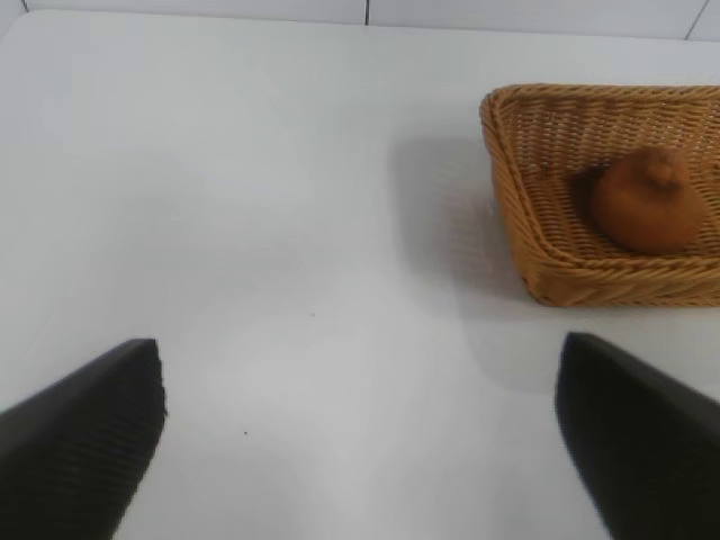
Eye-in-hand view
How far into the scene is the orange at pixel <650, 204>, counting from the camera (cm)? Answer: The depth is 44.6 cm.
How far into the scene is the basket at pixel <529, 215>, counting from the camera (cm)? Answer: The depth is 39.9 cm.
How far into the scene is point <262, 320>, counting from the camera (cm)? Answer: The depth is 42.2 cm.
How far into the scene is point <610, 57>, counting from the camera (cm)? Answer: The depth is 67.2 cm.
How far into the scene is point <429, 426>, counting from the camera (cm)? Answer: The depth is 37.9 cm.
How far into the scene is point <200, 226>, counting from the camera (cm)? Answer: The depth is 47.4 cm.
